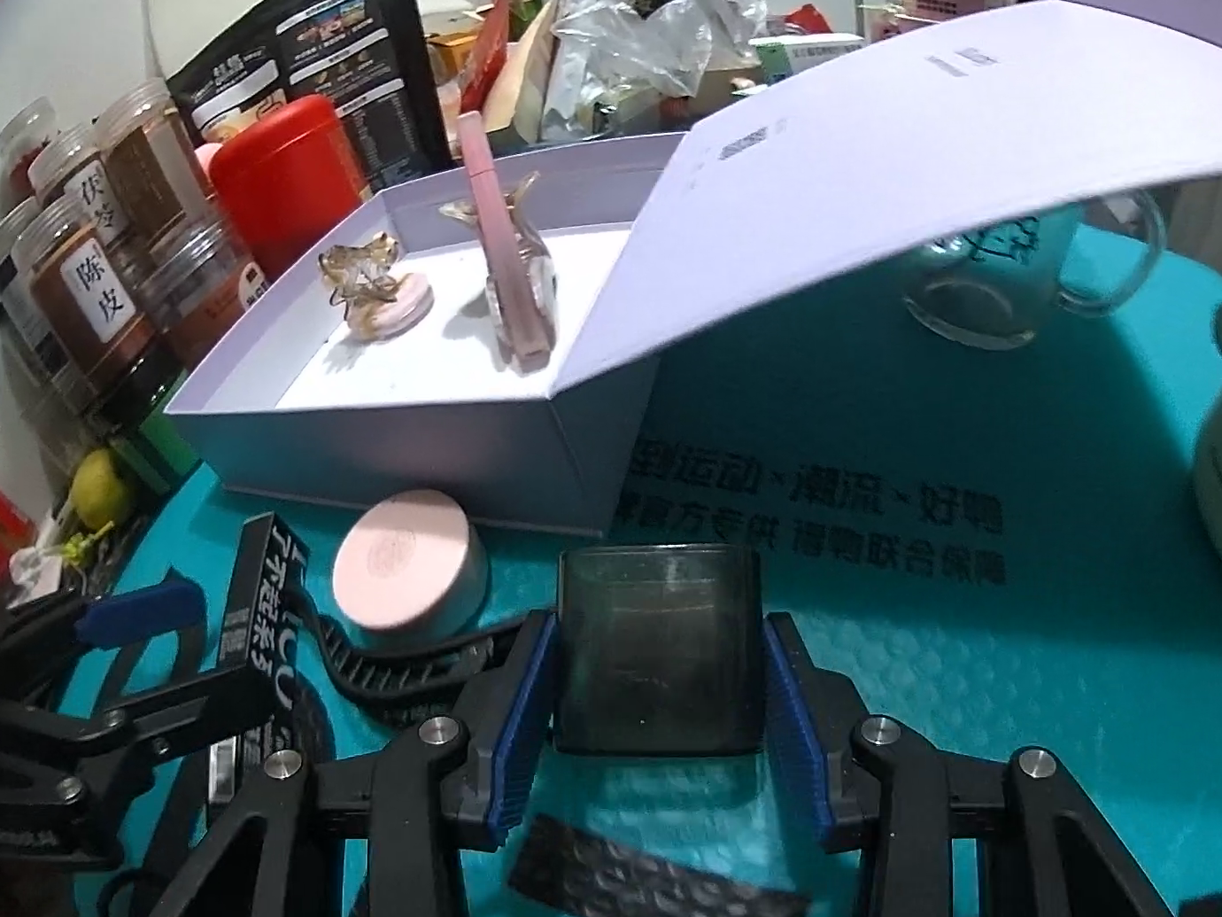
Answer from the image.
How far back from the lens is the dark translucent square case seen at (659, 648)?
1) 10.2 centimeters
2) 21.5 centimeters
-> 1
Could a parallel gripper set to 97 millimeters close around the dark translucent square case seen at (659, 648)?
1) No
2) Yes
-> 2
